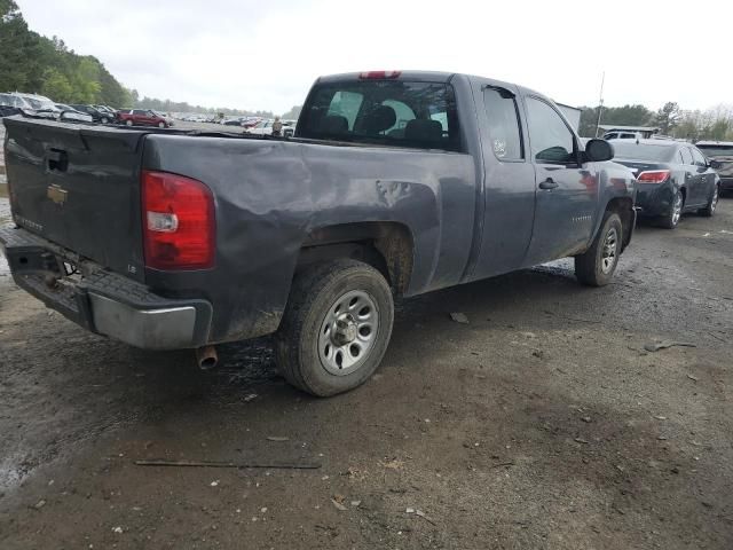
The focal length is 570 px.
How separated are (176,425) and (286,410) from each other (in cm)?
60

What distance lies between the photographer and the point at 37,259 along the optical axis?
329 cm

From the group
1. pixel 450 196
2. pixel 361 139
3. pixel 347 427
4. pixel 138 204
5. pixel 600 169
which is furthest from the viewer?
pixel 600 169

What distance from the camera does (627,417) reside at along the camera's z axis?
3.41 m

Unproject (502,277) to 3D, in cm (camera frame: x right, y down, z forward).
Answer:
(156, 3, 656)

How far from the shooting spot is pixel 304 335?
10.3 ft

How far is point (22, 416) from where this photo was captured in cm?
307

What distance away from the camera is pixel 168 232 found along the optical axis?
2514mm

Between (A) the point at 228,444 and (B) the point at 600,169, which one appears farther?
(B) the point at 600,169

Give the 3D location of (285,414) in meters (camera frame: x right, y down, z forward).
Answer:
(-0.46, 0.79, 3.24)

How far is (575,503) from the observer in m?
2.59

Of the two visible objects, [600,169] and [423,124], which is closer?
[423,124]

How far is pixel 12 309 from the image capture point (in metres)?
4.57

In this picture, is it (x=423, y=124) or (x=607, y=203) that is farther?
(x=607, y=203)

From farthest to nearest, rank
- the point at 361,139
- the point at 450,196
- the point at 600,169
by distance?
the point at 600,169 > the point at 361,139 > the point at 450,196

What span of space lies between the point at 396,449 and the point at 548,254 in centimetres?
281

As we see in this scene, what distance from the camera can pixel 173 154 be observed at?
8.06 feet

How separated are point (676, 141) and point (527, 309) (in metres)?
8.60

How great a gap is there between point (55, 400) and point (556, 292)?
4.75 meters

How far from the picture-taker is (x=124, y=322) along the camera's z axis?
8.46ft

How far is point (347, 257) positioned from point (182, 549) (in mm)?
1866

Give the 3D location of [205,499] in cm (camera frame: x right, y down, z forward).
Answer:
(-70, 98, 250)

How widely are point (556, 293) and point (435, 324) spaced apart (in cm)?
185
